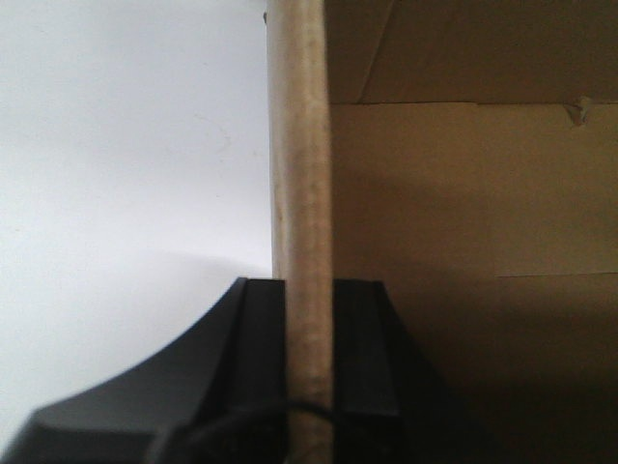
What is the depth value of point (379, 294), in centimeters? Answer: 10.4
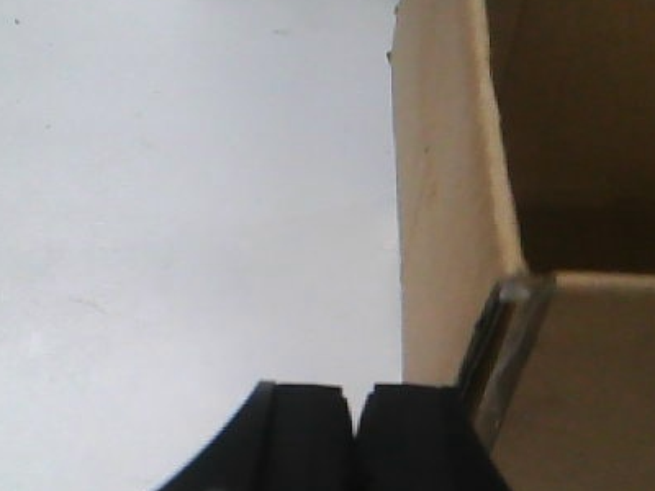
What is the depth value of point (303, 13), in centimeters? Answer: 66.8
